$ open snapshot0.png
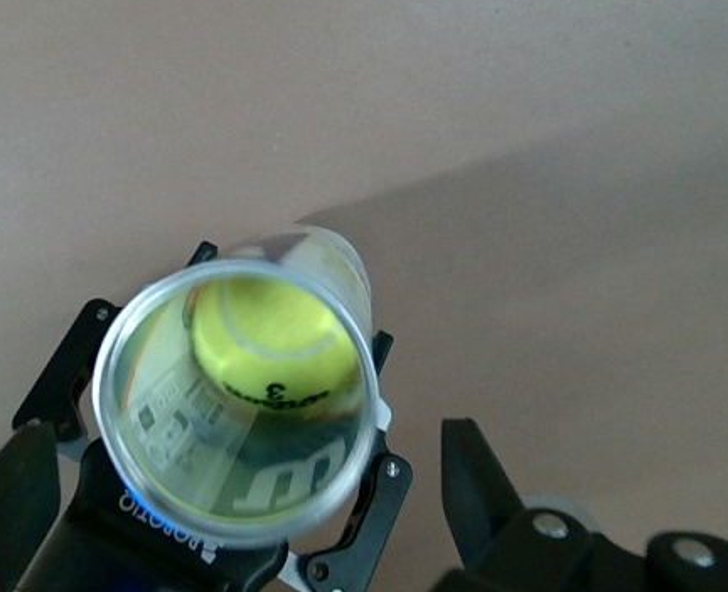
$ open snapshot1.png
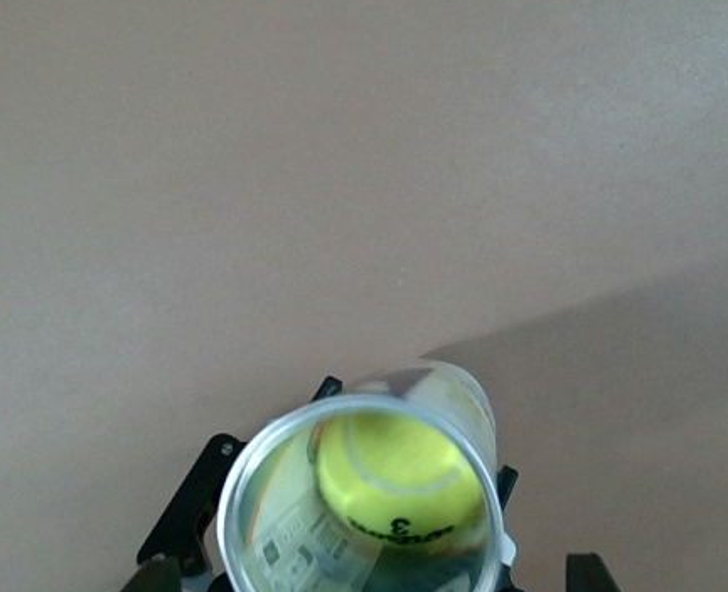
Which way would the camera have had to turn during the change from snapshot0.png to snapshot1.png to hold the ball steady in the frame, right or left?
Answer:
right
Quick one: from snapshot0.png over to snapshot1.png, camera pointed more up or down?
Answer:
up
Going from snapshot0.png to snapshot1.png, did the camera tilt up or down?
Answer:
up
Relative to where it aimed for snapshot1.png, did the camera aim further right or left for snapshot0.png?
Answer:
right
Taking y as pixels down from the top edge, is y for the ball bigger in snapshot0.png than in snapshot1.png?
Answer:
no
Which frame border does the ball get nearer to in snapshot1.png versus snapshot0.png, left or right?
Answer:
right
